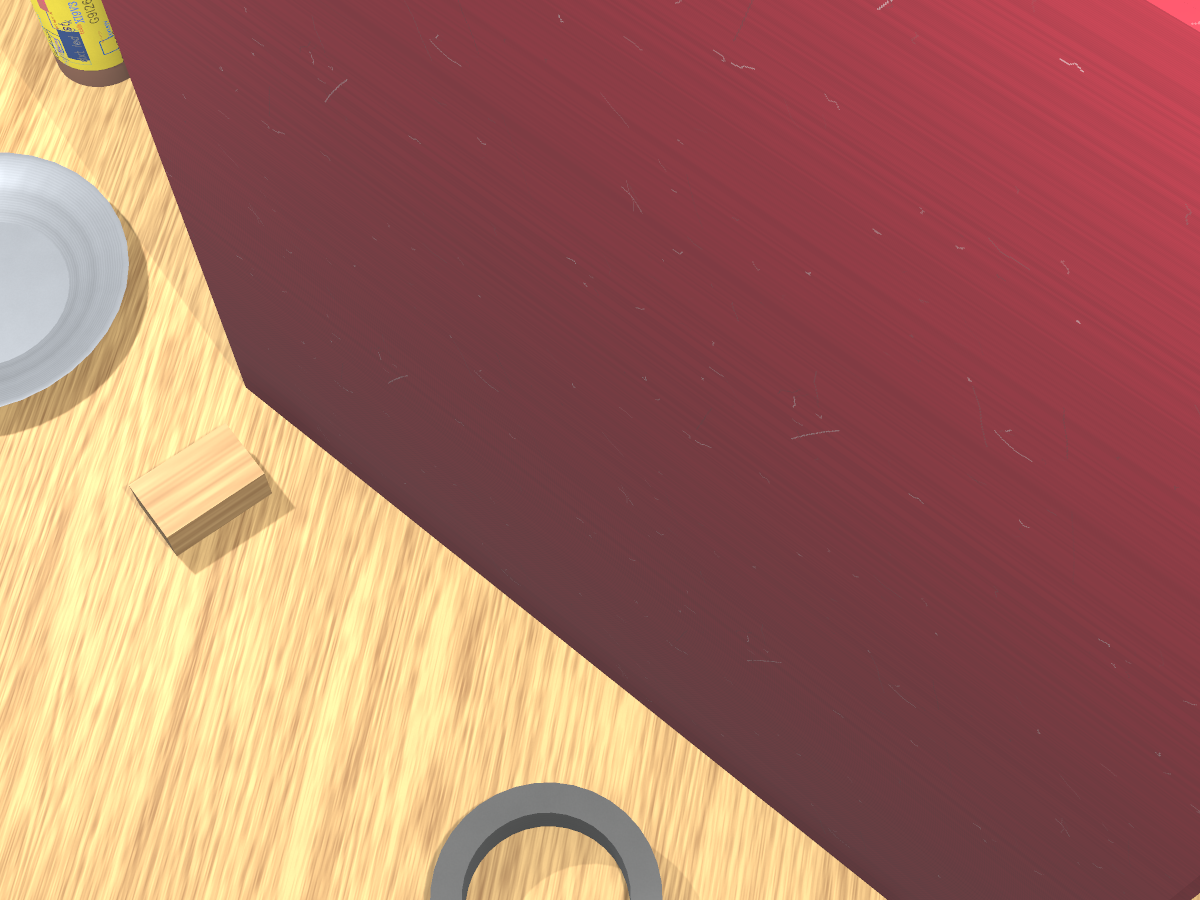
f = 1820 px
Prompt: What does the block @ 201,489 measure across? (in inches) Digits only.
Response: 2.3

